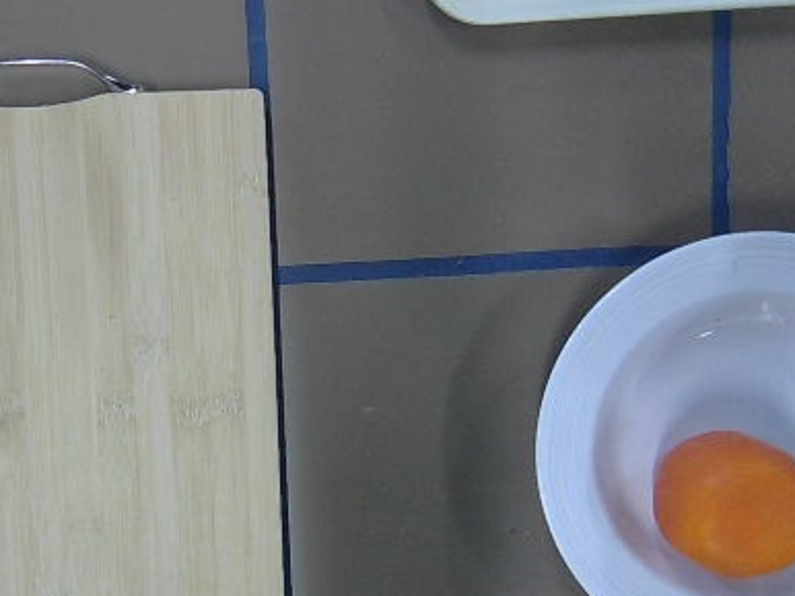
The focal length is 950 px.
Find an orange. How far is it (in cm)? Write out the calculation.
Location: (736, 500)
Edge pixels: (735, 432), (735, 576)
Size in the image = 576 - 432 = 144 px
Physical size: about 7.1 cm
Distance = focal length * physical size / size in the image = 950 * 7.1 / 144 = 46.8 cm
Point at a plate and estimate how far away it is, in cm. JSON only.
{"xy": [750, 335], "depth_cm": 49.6}
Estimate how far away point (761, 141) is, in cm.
50.1
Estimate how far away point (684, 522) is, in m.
0.468
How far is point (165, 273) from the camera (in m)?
0.490
